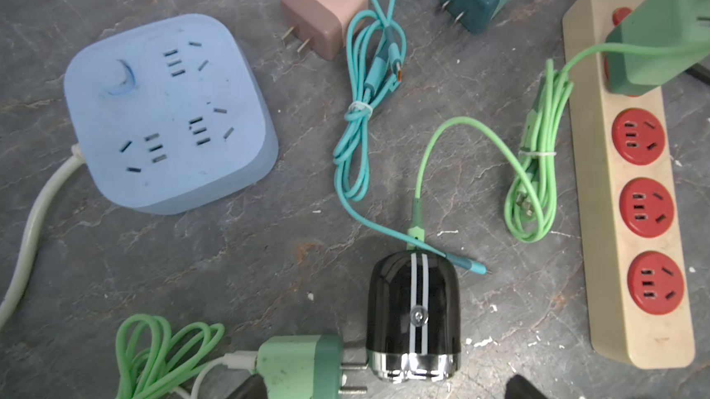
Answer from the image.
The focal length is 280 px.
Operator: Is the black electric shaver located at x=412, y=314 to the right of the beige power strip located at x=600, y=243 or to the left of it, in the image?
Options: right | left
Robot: left
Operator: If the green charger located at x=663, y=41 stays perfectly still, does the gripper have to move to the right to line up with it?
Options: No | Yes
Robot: Yes
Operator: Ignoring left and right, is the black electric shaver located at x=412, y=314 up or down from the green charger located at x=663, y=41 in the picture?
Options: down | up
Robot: down
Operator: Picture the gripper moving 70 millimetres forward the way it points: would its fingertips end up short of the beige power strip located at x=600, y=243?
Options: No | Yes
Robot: Yes
